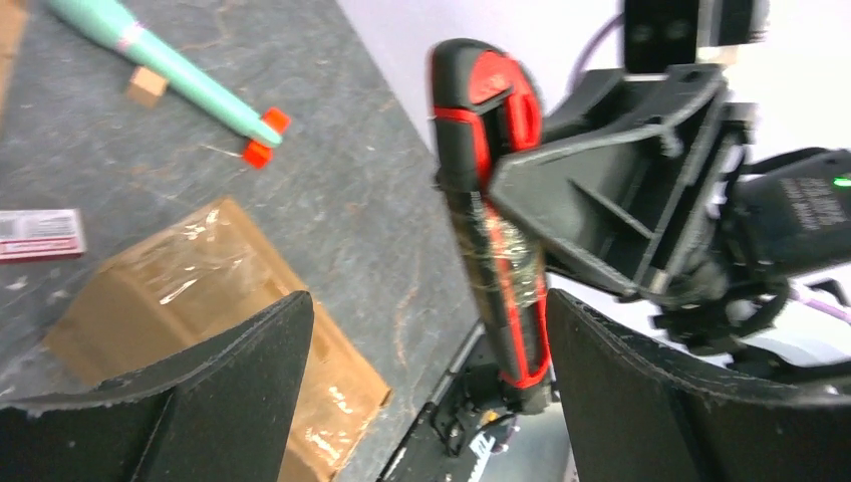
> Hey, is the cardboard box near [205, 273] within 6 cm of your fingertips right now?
No
